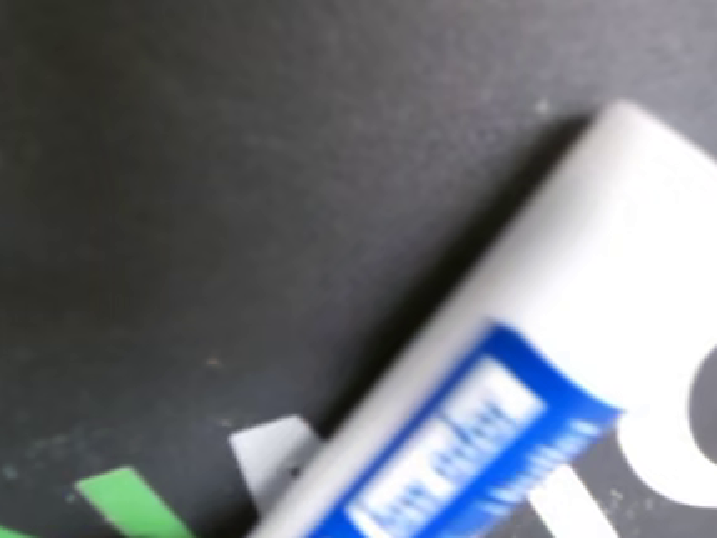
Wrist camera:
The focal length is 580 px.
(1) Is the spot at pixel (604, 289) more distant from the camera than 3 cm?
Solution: Yes
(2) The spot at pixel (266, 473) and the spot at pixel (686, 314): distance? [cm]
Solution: 5.2
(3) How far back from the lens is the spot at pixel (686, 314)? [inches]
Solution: 1.7
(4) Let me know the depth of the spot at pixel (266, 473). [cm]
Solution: 7.3
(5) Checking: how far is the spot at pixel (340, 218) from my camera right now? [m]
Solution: 0.054
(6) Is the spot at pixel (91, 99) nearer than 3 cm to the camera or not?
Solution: No
